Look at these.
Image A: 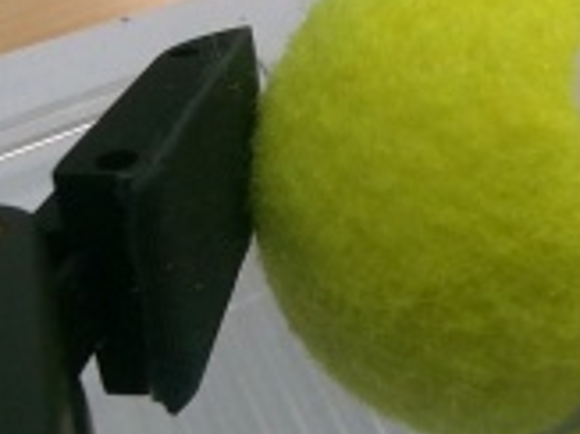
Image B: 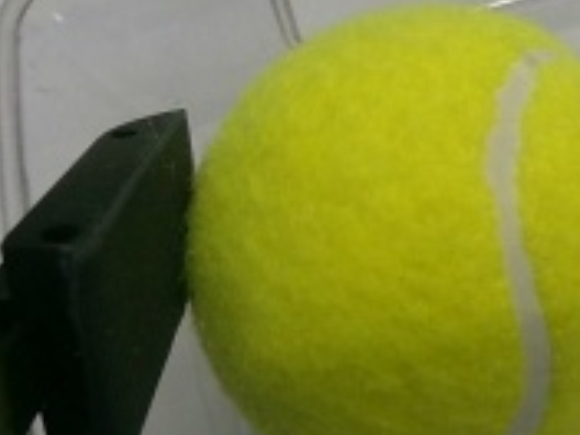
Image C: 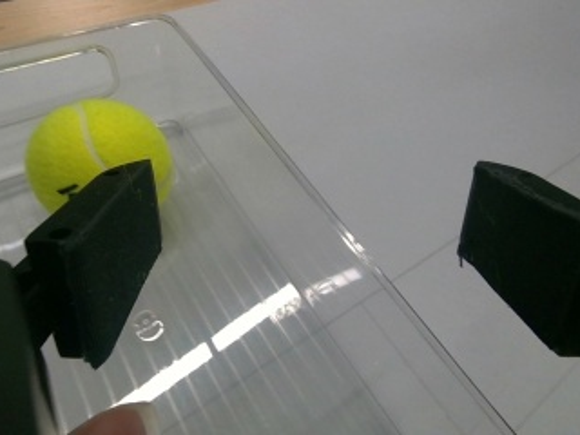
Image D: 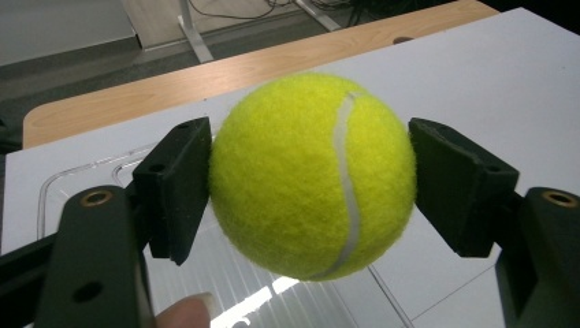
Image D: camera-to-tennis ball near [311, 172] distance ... 81 millimetres
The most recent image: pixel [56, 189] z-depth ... 199 millimetres
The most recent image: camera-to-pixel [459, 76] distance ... 404 millimetres
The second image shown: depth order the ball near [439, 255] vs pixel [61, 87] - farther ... pixel [61, 87]
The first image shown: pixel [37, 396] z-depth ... 63 millimetres
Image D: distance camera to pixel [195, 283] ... 220 millimetres
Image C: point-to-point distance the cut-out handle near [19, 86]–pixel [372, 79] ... 265 millimetres
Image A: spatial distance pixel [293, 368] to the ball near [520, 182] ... 190 millimetres
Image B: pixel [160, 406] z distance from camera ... 158 millimetres
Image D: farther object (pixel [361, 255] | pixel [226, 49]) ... pixel [226, 49]
